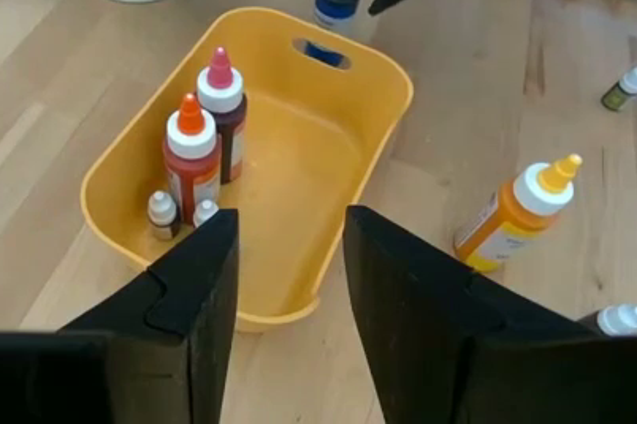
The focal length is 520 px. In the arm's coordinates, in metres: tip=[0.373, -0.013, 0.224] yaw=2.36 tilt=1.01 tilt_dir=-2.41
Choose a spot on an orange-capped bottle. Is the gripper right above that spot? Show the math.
Orange-capped bottle: pixel (531, 196)
Where the gripper would land: (234, 422)
Error right in the image ~ 0.159 m
Error up in the image ~ 0.098 m
Image right, in the arm's axes = (cos(yaw), sin(yaw)) = (cos(2.36), sin(2.36)) = (-0.710, 0.704)
Image up, in the arm's axes = (-sin(yaw), cos(yaw)) = (-0.704, -0.710)
Move = error right * image right + error up * image up = 0.159 * (-0.710, 0.704) + 0.098 * (-0.704, -0.710) = (-0.182, 0.042) m
Target = tip + move = (0.373, -0.013) + (-0.182, 0.042) = (0.191, 0.029) m
Length of the move = sqrt((-0.182)**2 + 0.042**2) = 0.187 m
Lined up (within 0.02 m)? 0.187 >= 0.02, so no
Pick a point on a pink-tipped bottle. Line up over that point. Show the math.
Pink-tipped bottle: pixel (221, 83)
Where the gripper would land: (234, 422)
Error right in the image ~ -0.016 m
Error up in the image ~ 0.158 m
Image right, in the arm's axes = (cos(yaw), sin(yaw)) = (cos(2.36), sin(2.36)) = (-0.710, 0.704)
Image up, in the arm's axes = (-sin(yaw), cos(yaw)) = (-0.704, -0.710)
Move = error right * image right + error up * image up = -0.016 * (-0.710, 0.704) + 0.158 * (-0.704, -0.710) = (-0.100, -0.123) m
Target = tip + move = (0.373, -0.013) + (-0.100, -0.123) = (0.273, -0.136) m
Length of the move = sqrt((-0.100)**2 + (-0.123)**2) = 0.159 m
Lined up before the move (within 0.02 m)? 0.159 >= 0.02, so no
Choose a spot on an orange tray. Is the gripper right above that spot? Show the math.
Orange tray: pixel (327, 109)
Where the gripper would land: (234, 422)
Error right in the image ~ 0.069 m
Error up in the image ~ 0.218 m
Image right, in the arm's axes = (cos(yaw), sin(yaw)) = (cos(2.36), sin(2.36)) = (-0.710, 0.704)
Image up, in the arm's axes = (-sin(yaw), cos(yaw)) = (-0.704, -0.710)
Move = error right * image right + error up * image up = 0.069 * (-0.710, 0.704) + 0.218 * (-0.704, -0.710) = (-0.202, -0.106) m
Target = tip + move = (0.373, -0.013) + (-0.202, -0.106) = (0.171, -0.119) m
Length of the move = sqrt((-0.202)**2 + (-0.106)**2) = 0.228 m
Lined up (within 0.02 m)? 0.228 >= 0.02, so no
